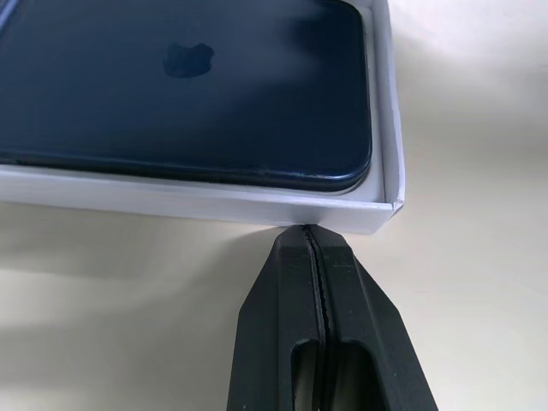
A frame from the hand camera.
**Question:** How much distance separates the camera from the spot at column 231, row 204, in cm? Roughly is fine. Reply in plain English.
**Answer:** 9 cm or so.

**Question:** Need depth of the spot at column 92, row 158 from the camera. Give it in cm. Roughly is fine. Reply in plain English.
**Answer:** Approximately 8 cm.

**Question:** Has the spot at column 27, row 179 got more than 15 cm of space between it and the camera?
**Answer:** no

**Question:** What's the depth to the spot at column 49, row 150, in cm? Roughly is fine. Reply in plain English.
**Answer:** 8 cm, roughly.

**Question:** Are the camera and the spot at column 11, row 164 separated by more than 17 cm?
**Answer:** no

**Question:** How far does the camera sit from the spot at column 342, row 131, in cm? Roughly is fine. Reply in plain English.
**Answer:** Its depth is about 10 cm.

